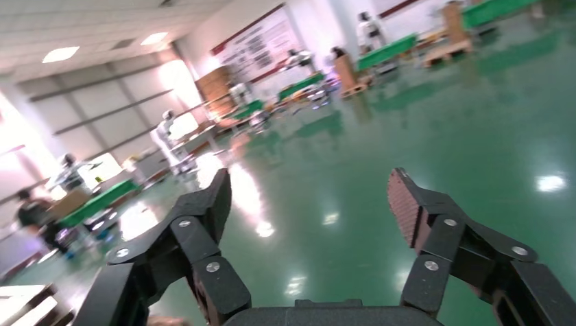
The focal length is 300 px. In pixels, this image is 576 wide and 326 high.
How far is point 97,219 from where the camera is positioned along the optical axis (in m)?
4.979

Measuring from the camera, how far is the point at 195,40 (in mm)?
7616

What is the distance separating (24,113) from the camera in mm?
4998

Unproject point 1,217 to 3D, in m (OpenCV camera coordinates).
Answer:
(-4.617, 0.885, 4.802)

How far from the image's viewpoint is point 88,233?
4.799 m

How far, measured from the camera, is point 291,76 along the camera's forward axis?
301.56 inches

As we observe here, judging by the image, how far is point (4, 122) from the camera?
5012 mm

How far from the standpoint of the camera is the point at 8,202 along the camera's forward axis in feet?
15.988

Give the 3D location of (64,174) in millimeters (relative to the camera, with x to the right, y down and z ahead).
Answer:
(-3637, 190, 4846)

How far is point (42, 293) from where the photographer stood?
3.207 ft

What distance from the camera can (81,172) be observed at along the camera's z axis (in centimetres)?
510.7

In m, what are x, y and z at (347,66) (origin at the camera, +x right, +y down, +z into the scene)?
(1.244, -2.031, 6.285)
